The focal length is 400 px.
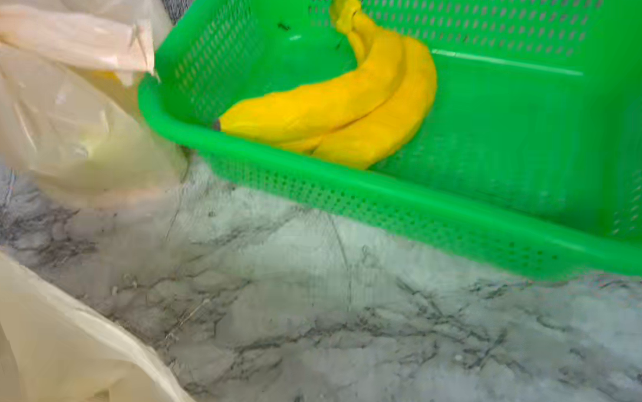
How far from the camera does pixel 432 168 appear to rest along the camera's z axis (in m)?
0.37

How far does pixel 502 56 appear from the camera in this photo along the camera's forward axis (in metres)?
0.42

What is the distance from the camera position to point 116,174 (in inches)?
11.39

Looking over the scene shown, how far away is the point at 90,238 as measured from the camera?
0.34 meters

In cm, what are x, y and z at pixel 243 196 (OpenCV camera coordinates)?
(-7.5, -0.4, 36.7)

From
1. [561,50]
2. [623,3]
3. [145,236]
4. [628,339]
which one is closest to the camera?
[628,339]

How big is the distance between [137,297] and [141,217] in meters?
0.08

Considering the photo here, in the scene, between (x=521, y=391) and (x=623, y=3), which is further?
(x=623, y=3)

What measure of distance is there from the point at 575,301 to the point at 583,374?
0.05 meters

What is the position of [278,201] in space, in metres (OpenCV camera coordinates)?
(-0.041, 0.000, 0.362)

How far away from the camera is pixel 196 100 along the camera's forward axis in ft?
1.17

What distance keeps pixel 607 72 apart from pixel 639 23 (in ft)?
0.12

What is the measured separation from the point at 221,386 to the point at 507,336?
0.650ft

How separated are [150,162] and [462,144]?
26.8cm

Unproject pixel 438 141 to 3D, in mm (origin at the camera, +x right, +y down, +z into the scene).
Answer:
(97, -47, 386)

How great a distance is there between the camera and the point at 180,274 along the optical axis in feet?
1.06

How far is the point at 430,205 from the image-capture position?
0.24m

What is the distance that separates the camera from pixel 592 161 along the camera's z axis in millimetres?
368

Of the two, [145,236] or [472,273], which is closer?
[472,273]

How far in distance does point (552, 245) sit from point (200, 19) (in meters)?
0.31

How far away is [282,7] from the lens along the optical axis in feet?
1.46

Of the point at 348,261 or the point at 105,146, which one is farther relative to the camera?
the point at 348,261

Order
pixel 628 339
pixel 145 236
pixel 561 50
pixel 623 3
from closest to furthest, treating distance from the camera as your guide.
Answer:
pixel 628 339, pixel 145 236, pixel 623 3, pixel 561 50
